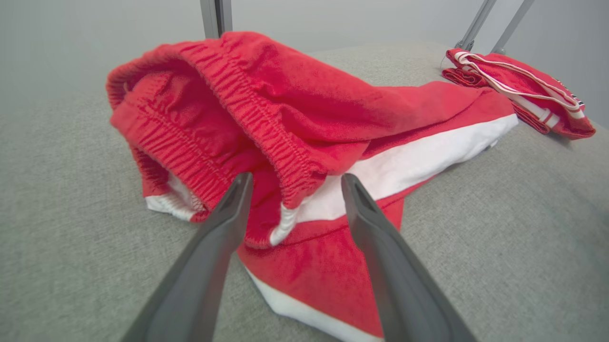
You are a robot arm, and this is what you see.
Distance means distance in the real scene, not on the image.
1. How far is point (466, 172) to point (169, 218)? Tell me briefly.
It comes to 0.233 meters.
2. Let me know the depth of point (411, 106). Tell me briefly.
Roughly 0.161 meters from the viewpoint.
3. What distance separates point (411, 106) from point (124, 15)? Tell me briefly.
It comes to 0.547 meters.
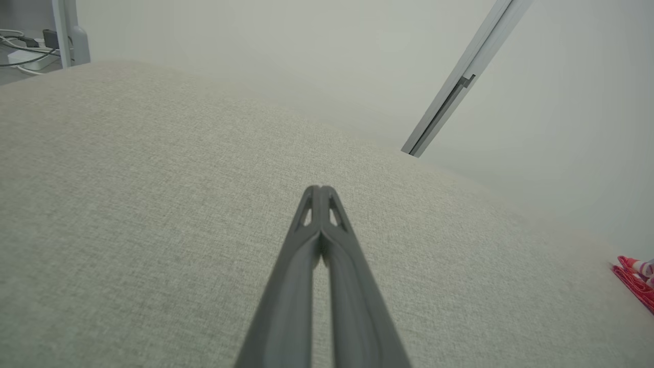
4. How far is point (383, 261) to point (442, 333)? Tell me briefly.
It comes to 0.067 meters.
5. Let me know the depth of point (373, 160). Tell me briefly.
Roughly 0.367 meters from the viewpoint.
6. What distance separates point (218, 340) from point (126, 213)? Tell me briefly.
It comes to 0.110 meters.
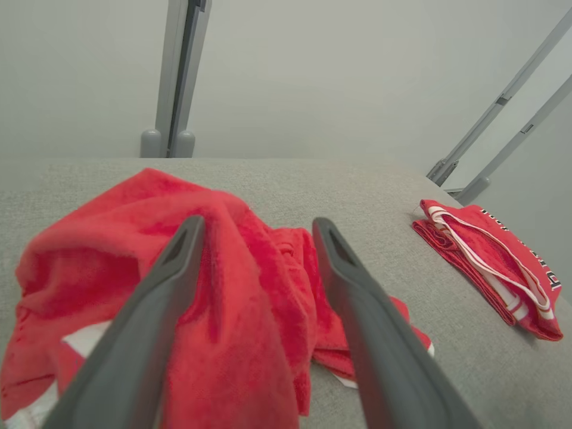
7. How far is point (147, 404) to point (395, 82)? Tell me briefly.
It comes to 0.848 meters.
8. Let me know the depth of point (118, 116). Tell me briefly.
Roughly 0.513 meters from the viewpoint.
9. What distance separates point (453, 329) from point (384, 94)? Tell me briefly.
It comes to 0.646 meters.
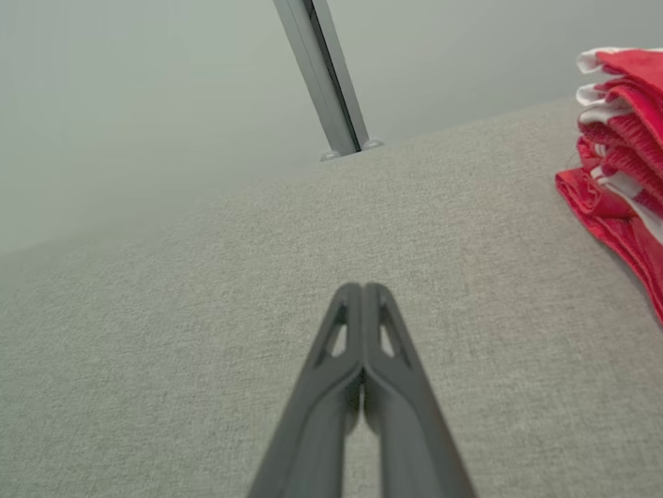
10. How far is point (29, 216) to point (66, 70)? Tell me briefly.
It comes to 0.322 meters.
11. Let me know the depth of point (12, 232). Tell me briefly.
Roughly 0.925 meters from the viewpoint.
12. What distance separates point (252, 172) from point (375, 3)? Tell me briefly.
It comes to 0.320 meters.
